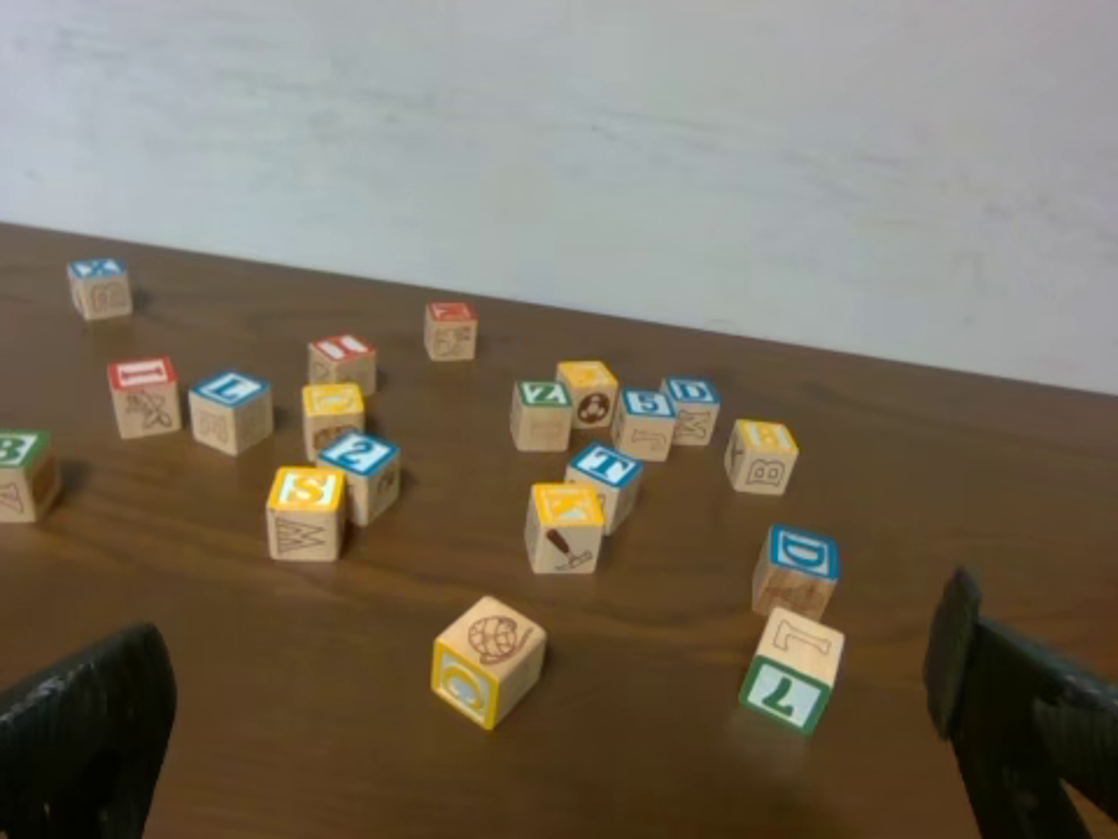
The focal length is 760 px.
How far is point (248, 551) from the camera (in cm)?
33.7
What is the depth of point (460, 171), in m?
0.57
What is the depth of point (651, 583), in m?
0.35
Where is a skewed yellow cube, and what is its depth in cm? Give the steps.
Location: (303, 511)
Opposite edges: (306, 467), (306, 560)
Size in pixels = 560 - 467 = 93 px
Physical size ≈ 4.1 cm
Depth = focal length · physical size / size in pixels = 760 · 4.1 / 93 = 33.5 cm
